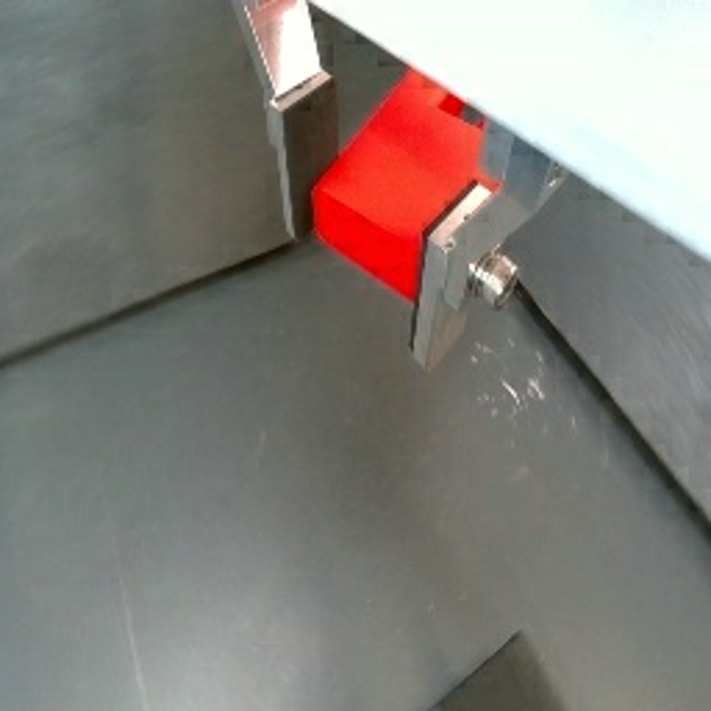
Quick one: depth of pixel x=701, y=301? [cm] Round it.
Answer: Roughly 22 centimetres
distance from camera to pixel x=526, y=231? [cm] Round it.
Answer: Roughly 27 centimetres
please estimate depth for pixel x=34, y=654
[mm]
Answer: Roughly 174 millimetres
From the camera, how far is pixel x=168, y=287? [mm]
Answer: Roughly 254 millimetres
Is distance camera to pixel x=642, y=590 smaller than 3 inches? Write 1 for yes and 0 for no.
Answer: 0
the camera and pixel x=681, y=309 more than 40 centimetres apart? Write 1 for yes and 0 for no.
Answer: 0
